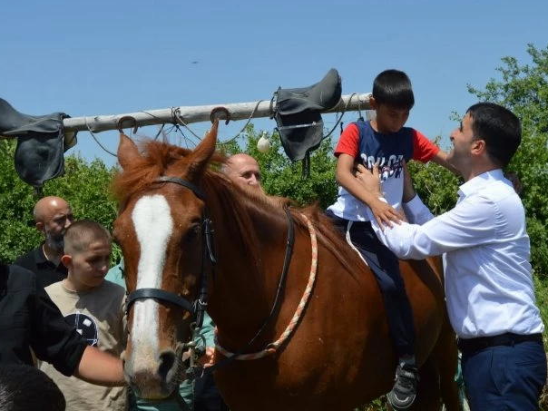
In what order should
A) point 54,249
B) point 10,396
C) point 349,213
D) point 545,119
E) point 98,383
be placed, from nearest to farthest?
point 10,396 < point 98,383 < point 349,213 < point 54,249 < point 545,119

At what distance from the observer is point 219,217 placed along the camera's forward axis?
3719 mm

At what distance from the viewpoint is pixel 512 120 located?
379 centimetres

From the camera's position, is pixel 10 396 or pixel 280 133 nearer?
pixel 10 396

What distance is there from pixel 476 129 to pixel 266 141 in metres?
3.83

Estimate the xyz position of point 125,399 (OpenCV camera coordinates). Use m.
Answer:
(-0.88, 1.15, 4.39)

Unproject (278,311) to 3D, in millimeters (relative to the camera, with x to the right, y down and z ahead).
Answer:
(26, 561, 3945)

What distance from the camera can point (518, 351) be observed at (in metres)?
3.57

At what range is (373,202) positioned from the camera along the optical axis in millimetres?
4132

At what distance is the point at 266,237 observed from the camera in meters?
4.01

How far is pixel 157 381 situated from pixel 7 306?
0.67 metres

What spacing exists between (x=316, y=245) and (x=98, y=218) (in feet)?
25.1

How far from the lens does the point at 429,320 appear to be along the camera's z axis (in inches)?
193

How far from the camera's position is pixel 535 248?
916 cm

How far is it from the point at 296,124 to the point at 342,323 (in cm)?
279

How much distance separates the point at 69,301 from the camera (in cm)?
443

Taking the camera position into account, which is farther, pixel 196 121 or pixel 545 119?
pixel 545 119

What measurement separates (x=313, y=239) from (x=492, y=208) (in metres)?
1.04

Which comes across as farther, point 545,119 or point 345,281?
point 545,119

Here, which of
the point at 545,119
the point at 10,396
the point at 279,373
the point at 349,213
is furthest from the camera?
the point at 545,119

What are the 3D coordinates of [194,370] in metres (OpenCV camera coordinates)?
(-0.36, 0.75, 3.38)

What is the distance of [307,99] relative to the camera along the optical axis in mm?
6448

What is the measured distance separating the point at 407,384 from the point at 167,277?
5.87 feet
